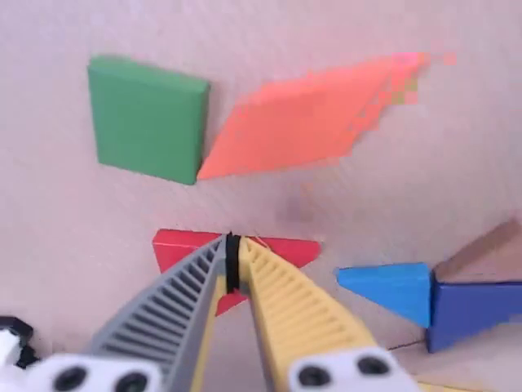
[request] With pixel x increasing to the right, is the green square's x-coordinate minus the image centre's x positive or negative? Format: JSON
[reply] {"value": "negative"}
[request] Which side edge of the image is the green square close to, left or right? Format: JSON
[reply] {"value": "left"}
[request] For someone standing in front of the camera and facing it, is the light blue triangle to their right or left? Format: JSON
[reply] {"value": "left"}
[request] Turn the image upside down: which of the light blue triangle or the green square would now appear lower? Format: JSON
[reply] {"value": "the green square"}
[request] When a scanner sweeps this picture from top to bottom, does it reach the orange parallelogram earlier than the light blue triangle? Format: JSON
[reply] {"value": "yes"}
